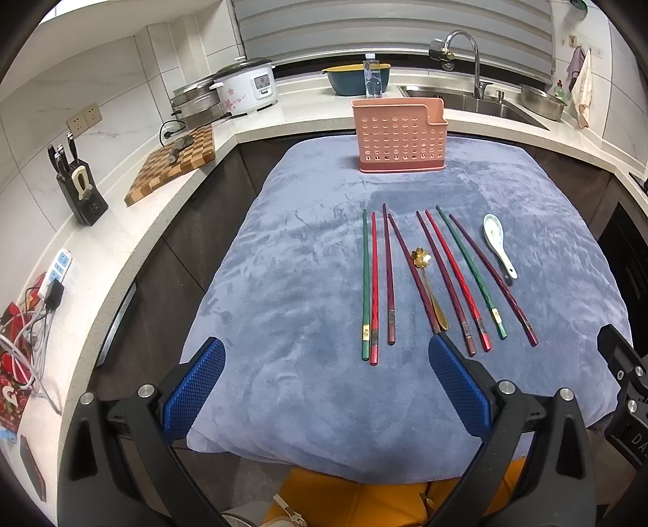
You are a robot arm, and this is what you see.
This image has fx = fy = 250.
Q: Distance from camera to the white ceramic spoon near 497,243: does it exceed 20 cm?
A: yes
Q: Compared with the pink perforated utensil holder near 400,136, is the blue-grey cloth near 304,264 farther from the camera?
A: no
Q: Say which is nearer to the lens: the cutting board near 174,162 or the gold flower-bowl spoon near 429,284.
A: the gold flower-bowl spoon
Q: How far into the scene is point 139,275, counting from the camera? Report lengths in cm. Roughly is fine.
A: 40 cm
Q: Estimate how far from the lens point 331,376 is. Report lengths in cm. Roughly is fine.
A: 24 cm
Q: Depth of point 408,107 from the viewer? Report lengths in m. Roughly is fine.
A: 0.37 m
